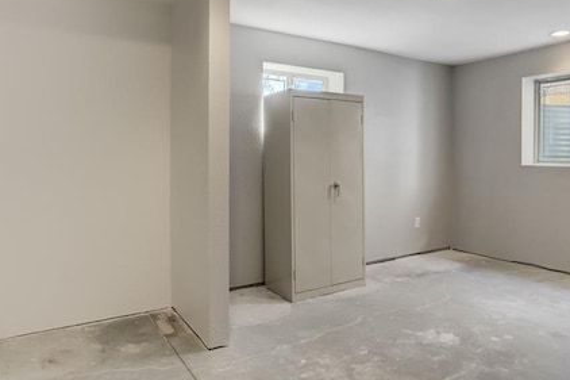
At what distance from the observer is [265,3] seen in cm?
286

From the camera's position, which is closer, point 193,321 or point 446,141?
point 193,321

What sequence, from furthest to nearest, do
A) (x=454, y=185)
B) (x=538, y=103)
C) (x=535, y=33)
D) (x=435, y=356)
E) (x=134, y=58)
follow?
(x=454, y=185) → (x=538, y=103) → (x=535, y=33) → (x=134, y=58) → (x=435, y=356)

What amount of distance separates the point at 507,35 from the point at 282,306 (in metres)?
3.14

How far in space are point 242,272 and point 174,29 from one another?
2.08 meters

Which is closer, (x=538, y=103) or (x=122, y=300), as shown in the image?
(x=122, y=300)

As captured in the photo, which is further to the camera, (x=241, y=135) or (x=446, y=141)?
(x=446, y=141)

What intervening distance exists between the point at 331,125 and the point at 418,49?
156cm

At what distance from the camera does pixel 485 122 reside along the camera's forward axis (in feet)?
14.7

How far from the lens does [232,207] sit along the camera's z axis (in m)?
3.50

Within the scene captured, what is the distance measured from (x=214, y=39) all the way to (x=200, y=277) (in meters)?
1.46

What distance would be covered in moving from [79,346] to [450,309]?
2.54 meters

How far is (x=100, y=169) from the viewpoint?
2812 millimetres

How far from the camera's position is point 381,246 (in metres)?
4.41

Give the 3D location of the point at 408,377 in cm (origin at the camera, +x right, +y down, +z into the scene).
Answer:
(65, 97, 211)

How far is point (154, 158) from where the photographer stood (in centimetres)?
298

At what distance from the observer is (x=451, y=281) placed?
144 inches

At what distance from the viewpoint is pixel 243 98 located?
3.48 m

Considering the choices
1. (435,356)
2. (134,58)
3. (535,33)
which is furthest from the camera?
(535,33)

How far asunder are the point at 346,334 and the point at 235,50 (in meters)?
2.43

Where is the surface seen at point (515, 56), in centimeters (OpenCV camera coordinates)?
(251, -146, 410)

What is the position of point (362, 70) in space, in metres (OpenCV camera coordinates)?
(0.84, -1.28, 4.13)

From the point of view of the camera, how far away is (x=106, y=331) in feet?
8.94
